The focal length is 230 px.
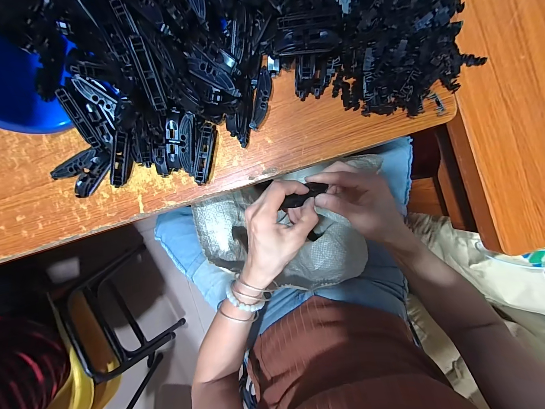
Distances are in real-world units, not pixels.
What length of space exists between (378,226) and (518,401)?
0.725ft

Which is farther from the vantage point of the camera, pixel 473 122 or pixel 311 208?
pixel 473 122

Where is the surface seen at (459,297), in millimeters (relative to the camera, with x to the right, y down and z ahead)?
(237, 118, 291)

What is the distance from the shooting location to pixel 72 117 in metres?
0.29

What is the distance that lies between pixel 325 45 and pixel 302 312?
1.175ft

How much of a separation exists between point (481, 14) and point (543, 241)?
31.1cm

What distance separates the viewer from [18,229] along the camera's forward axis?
341 mm

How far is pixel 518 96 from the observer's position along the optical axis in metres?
0.30

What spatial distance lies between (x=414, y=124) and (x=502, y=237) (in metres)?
0.19

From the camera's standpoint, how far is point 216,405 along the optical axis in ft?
0.86

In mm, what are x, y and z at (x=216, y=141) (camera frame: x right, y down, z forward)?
(-79, -89, 324)

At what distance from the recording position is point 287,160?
0.32 metres

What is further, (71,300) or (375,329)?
(71,300)

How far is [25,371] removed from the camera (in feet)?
1.49

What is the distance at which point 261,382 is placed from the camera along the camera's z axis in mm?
350

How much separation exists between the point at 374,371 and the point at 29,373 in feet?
2.12

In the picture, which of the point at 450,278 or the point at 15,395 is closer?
the point at 450,278

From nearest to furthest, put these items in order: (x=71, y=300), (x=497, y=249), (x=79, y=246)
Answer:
(x=497, y=249) < (x=71, y=300) < (x=79, y=246)

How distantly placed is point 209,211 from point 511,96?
482mm

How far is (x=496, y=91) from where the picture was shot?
0.30 metres

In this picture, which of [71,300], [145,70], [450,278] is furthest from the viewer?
[71,300]

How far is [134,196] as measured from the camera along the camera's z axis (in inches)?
13.04

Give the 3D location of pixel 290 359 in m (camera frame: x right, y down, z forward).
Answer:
(0.025, 0.213, 0.315)
